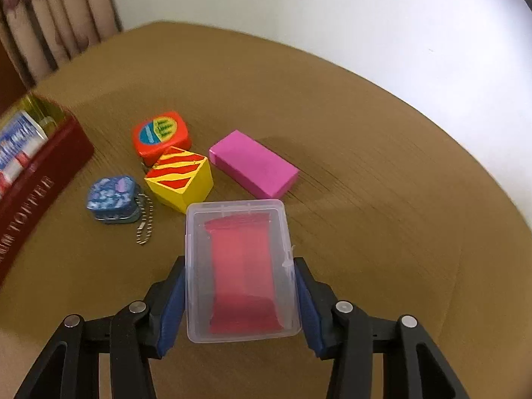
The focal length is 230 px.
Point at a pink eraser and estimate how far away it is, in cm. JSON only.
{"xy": [255, 167], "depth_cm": 15.9}
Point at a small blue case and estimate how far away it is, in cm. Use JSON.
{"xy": [111, 199], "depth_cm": 14.4}
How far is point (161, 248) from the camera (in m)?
0.152
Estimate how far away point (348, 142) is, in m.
0.194
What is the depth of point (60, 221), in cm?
16.8
